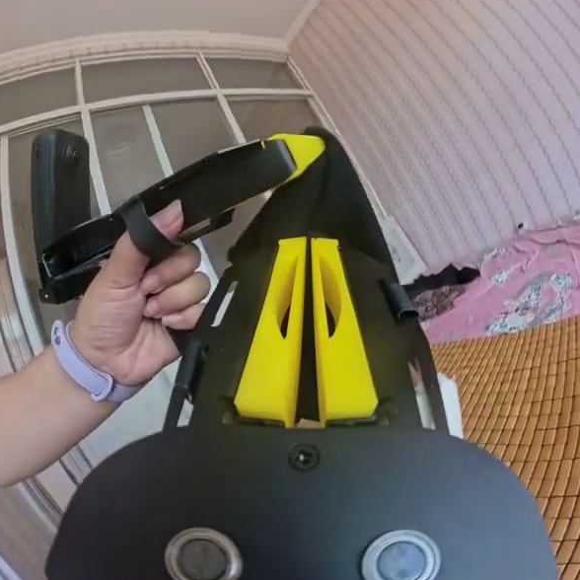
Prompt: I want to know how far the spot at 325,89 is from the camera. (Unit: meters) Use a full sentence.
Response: The estimated depth of the spot at 325,89 from the camera is 2.21 m.

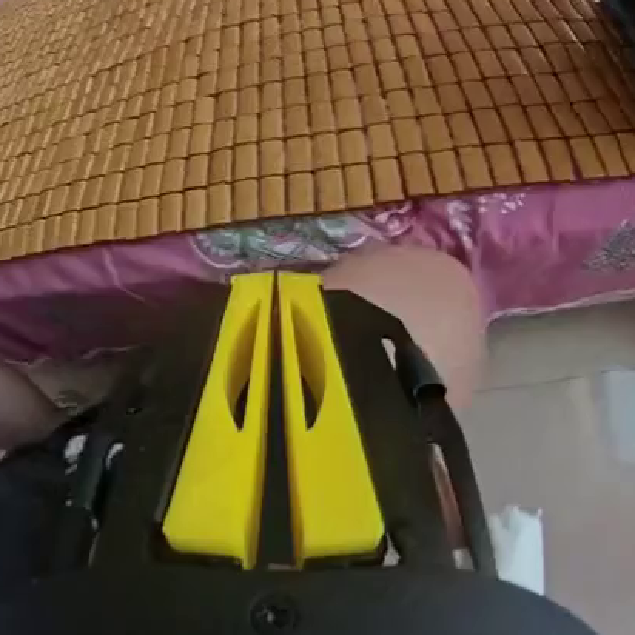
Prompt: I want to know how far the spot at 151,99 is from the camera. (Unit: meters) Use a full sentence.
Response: The estimated depth of the spot at 151,99 from the camera is 0.49 m.

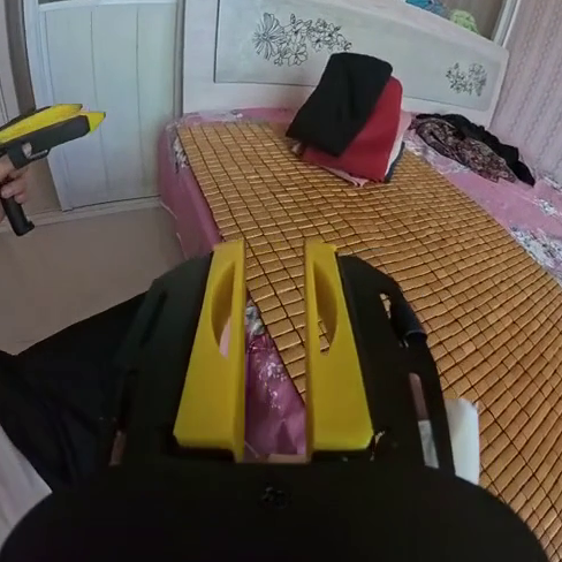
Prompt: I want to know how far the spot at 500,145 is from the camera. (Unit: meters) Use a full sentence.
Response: The estimated depth of the spot at 500,145 from the camera is 1.44 m.

